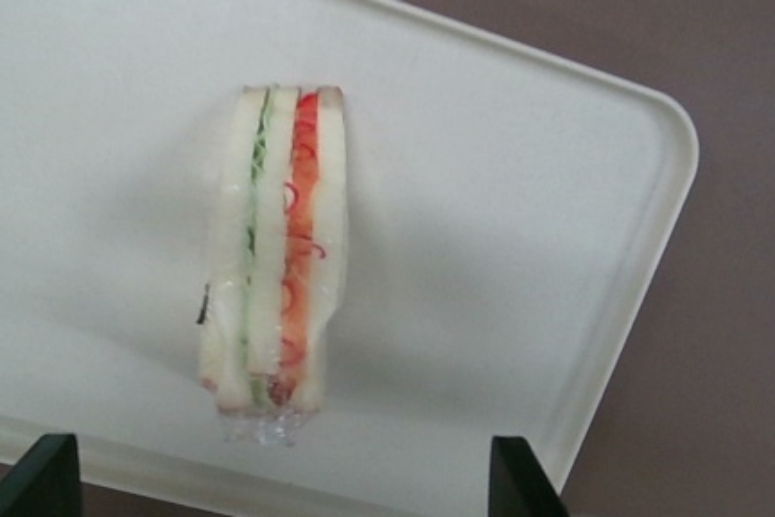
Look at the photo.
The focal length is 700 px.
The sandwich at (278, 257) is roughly 52 millimetres across.
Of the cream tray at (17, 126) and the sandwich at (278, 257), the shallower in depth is the sandwich.
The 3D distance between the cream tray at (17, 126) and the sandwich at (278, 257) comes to 146 millimetres.
